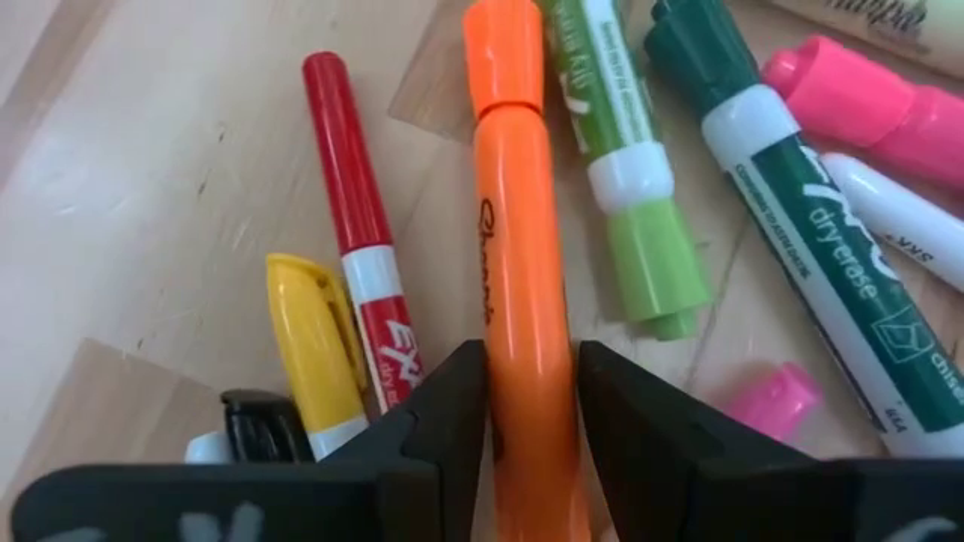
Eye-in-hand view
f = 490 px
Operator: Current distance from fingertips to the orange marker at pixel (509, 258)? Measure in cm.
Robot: 2.8
